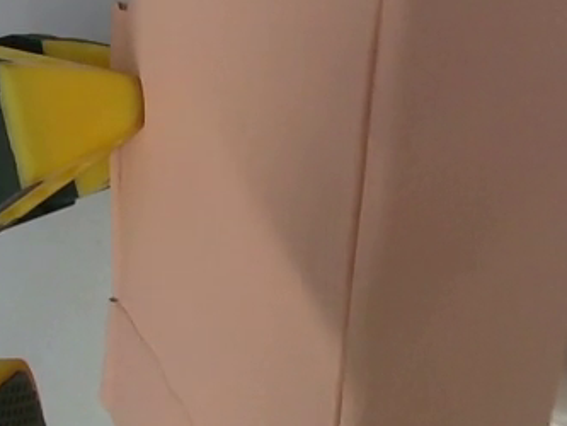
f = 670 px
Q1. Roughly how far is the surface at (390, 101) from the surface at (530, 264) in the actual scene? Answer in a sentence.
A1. The distance is about 38 millimetres.

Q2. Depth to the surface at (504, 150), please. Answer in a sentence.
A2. It's 95 millimetres away.

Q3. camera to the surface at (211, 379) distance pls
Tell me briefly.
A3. Estimated at 144 millimetres.

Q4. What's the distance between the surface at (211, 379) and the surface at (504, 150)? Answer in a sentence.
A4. It comes to 80 millimetres.

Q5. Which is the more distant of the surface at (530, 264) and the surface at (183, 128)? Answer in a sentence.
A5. That would be the surface at (183, 128).

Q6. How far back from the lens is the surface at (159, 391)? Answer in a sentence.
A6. The surface at (159, 391) sits about 179 millimetres away.

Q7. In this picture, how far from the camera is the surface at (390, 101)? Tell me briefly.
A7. Somewhere near 86 millimetres.

